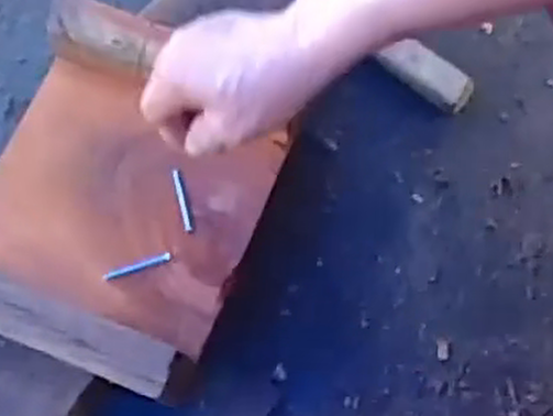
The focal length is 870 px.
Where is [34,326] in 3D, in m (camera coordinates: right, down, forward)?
(-0.155, 0.077, 0.576)

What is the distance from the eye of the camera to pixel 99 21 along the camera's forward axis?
0.624 m

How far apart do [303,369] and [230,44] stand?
11.57 inches

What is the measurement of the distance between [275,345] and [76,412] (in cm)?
15.0

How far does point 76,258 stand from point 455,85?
1.069ft

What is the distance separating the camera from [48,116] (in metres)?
0.670

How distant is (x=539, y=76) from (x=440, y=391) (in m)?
0.278

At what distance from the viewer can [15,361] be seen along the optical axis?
638 mm

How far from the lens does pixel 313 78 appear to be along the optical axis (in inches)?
17.39

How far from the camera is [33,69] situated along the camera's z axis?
2.451 ft

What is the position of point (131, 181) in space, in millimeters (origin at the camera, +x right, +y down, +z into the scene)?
(-105, -19, 647)

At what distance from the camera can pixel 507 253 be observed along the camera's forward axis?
0.684m

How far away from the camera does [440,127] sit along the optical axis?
0.719 metres

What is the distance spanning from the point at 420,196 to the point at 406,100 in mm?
82

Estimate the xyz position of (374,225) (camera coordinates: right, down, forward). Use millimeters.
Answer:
(79, 14, 696)

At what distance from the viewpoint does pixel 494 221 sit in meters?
0.695

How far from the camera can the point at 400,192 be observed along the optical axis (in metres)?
0.705

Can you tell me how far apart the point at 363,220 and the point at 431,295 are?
81 mm
